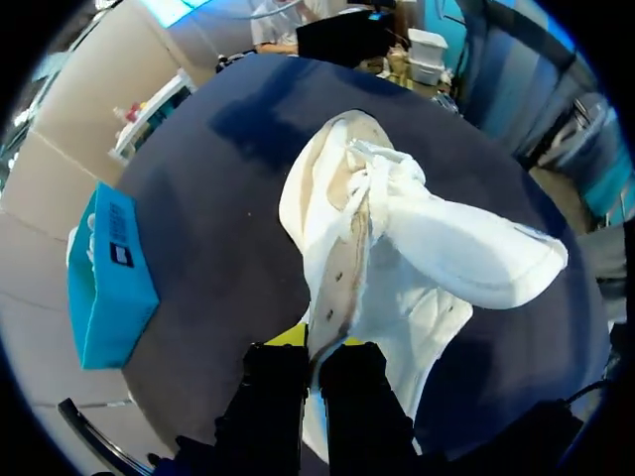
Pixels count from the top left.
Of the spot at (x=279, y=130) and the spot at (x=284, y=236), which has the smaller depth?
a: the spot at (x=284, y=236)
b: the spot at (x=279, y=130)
a
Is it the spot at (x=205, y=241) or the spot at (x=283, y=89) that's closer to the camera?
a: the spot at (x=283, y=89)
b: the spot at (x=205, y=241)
b
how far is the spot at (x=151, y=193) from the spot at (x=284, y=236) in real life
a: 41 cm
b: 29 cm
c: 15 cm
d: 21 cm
a
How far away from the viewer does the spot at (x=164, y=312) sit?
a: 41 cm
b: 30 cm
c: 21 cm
b
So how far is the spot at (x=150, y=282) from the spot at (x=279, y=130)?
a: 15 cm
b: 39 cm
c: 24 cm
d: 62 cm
b
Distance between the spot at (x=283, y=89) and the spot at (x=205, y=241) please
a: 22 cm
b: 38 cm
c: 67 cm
b
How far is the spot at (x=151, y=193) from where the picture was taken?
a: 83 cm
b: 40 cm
b
